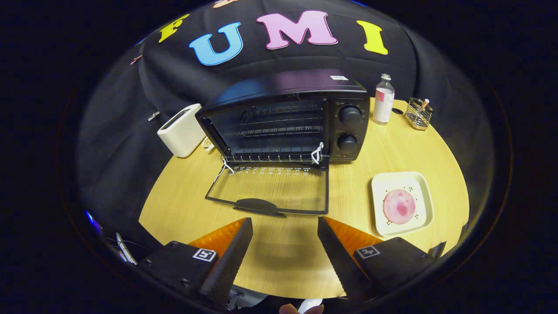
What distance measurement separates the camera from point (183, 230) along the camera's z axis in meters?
0.275

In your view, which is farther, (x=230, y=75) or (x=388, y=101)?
(x=230, y=75)

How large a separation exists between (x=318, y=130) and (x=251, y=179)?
0.219 m

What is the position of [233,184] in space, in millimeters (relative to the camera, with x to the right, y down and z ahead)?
(-128, 65, 352)

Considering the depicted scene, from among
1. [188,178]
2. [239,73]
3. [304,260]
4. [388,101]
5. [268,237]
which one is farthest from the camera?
[239,73]

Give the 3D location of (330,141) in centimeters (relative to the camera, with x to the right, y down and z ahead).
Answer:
(9.6, -5.0, 27.5)

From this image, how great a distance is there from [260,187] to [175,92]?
0.955 metres

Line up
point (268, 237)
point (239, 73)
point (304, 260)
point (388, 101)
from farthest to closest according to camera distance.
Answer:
point (239, 73) → point (388, 101) → point (268, 237) → point (304, 260)

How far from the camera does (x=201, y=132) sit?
516mm

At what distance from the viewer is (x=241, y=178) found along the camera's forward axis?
0.361 meters

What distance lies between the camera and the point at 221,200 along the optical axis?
0.933 ft

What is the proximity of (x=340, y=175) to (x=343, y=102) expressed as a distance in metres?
0.182

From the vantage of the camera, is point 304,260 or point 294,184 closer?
point 304,260

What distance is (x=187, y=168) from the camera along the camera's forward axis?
45.3cm

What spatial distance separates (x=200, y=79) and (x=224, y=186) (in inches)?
30.68

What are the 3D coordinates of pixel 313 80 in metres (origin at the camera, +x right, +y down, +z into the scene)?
(0.060, -0.190, 0.236)

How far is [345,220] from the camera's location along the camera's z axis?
0.231 m

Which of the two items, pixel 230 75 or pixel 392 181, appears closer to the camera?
pixel 392 181

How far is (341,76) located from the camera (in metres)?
0.237

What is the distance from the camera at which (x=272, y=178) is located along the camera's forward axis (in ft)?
1.115

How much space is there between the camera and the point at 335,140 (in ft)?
0.884

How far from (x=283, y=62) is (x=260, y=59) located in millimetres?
121

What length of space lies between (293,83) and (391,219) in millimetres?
357
